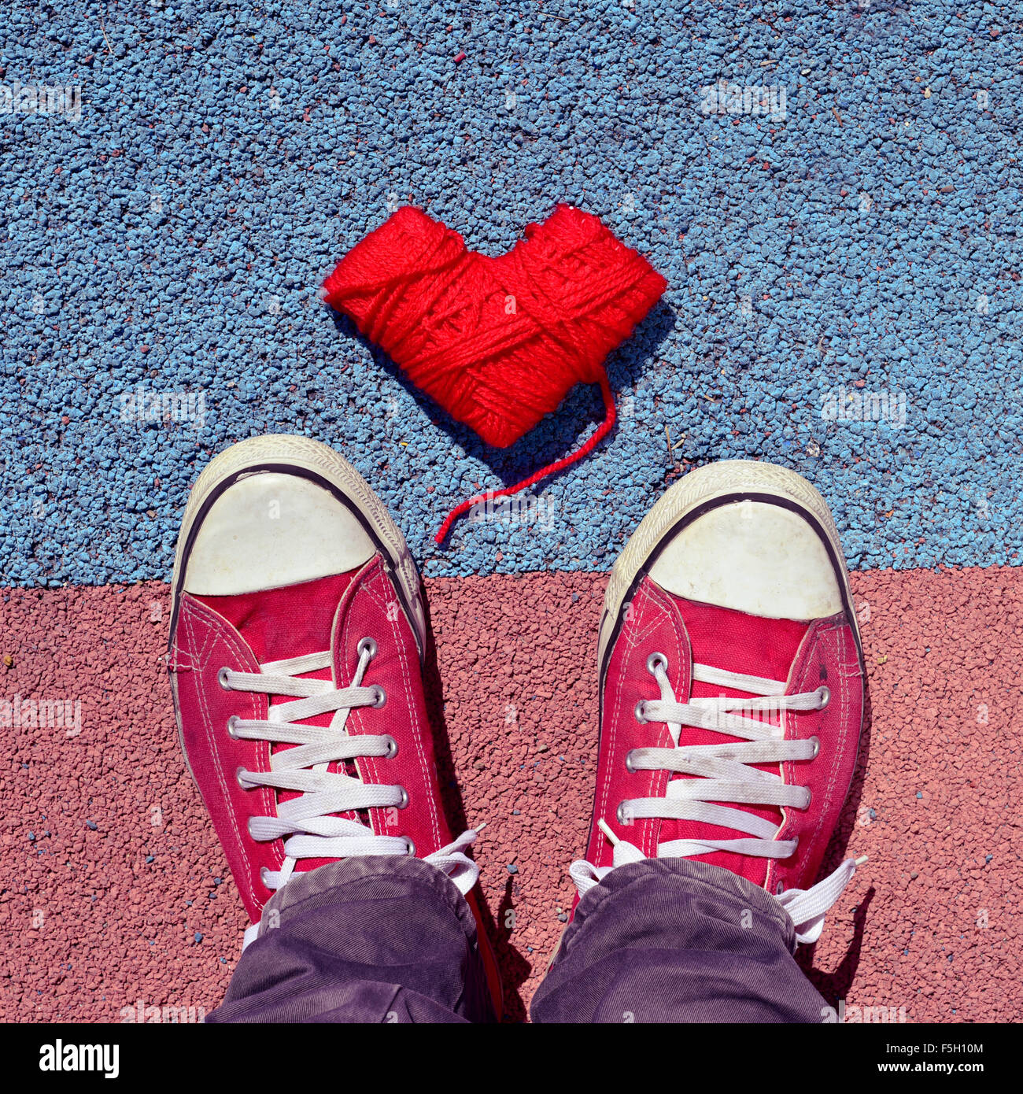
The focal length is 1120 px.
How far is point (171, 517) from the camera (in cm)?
49.8
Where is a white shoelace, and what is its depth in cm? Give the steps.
Position in the image: (725, 782)
Edge pixels: (659, 653), (806, 940)
Size in the image = sqrt((806 - 659)**2 + (940 - 653)**2) = 322 px
True size ~ 13.7 cm
Distance = focal length * true size / size in the image = 1120 * 13.7 / 322 = 47.7 cm
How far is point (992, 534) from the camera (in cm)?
50.4
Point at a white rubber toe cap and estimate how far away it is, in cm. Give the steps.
Position in the image: (751, 563)
Edge pixels: (664, 549), (837, 580)
Size in the image = sqrt((837 - 664)**2 + (580 - 549)**2) = 176 px
True size ~ 7.5 cm
Distance = focal length * true size / size in the image = 1120 * 7.5 / 176 = 47.7 cm
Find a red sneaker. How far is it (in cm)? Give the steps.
Position in the image: (305, 668)
Edge pixels: (261, 437), (489, 962)
Size in the image = sqrt((489 - 261)**2 + (962 - 437)**2) = 572 px
True size ~ 24.6 cm
Distance = focal length * true size / size in the image = 1120 * 24.6 / 572 = 48.2 cm
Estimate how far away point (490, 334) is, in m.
0.453
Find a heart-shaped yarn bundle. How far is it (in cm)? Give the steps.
Position in the image: (496, 319)
Edge pixels: (323, 293), (628, 336)
Size in the image = sqrt((628 - 323)**2 + (336 - 293)**2) = 308 px
True size ~ 12.7 cm
Distance = focal length * true size / size in the image = 1120 * 12.7 / 308 = 46.2 cm
